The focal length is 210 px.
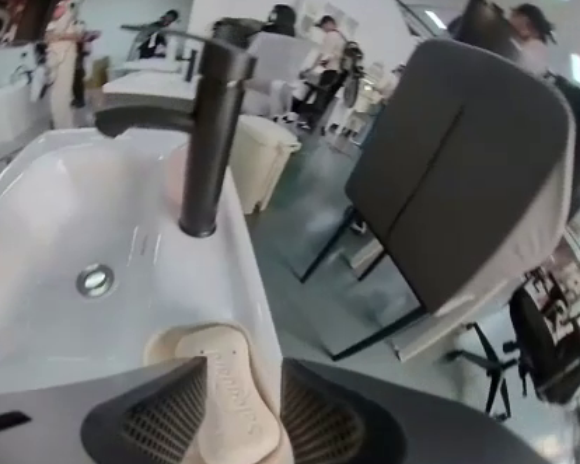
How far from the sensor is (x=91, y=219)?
267 millimetres

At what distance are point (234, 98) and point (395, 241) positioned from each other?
16.96 inches

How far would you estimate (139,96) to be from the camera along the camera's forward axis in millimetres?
614

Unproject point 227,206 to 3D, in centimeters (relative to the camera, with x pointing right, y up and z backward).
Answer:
(-7.9, 3.4, -26.5)

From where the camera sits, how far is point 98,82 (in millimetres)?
1942

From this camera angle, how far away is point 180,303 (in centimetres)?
16.4

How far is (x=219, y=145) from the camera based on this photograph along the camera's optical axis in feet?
0.552

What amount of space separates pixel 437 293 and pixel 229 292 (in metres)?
0.391

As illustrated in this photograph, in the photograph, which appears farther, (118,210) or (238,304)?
(118,210)

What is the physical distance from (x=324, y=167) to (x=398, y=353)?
1641 mm

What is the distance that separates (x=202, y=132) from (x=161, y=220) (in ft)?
0.421

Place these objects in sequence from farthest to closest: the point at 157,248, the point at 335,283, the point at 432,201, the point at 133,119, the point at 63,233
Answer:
1. the point at 335,283
2. the point at 432,201
3. the point at 63,233
4. the point at 157,248
5. the point at 133,119

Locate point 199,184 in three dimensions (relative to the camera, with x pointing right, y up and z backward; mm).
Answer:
(-83, 47, -186)

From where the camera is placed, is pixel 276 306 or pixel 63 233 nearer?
pixel 63 233

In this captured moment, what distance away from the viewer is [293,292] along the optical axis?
0.821 metres

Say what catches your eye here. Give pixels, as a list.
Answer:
- soap dish [161,346]

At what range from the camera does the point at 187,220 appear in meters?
0.212

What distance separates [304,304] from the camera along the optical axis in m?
0.799
